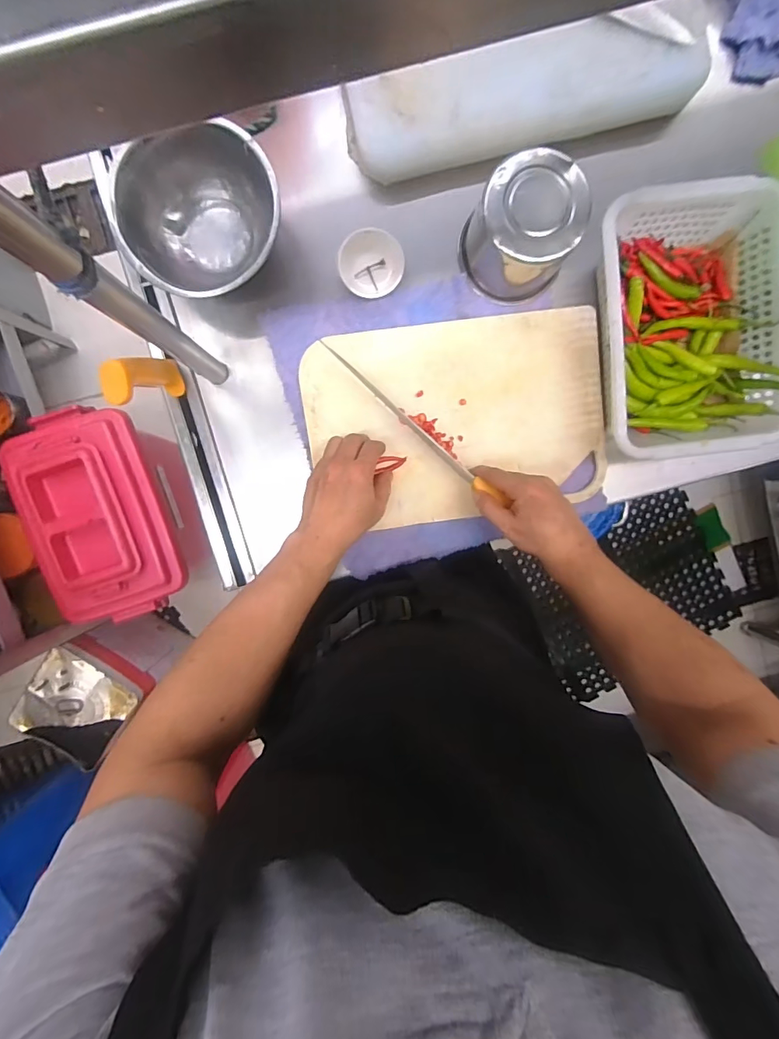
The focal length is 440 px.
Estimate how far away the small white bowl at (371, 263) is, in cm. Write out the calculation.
Edge pixels: (371, 228), (371, 300)
True span ≈ 8.2 cm
Apparent span = 300 - 228 = 72 px
Distance = focal length · true span / apparent span = 440 · 8.2 / 72 = 50.1 cm
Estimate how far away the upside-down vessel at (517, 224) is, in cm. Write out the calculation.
Edge pixels: (565, 153), (487, 297)
True span ≈ 17.3 cm
Apparent span = √((565 - 487)² + (297 - 153)²) = 164 px
Distance = focal length · true span / apparent span = 440 · 17.3 / 164 = 46.4 cm
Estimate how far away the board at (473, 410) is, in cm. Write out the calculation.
Edge pixels: (307, 438), (603, 406)
True span ≈ 35.6 cm
Apparent span = √((603 - 307)² + (438 - 406)²) = 298 px
Distance = focal length · true span / apparent span = 440 · 35.6 / 298 = 52.6 cm
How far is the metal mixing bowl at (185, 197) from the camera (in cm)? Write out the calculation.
Edge pixels: (202, 121), (202, 298)
True span ≈ 19.0 cm
Apparent span = 298 - 121 = 177 px
Distance = focal length · true span / apparent span = 440 · 19.0 / 177 = 47.2 cm
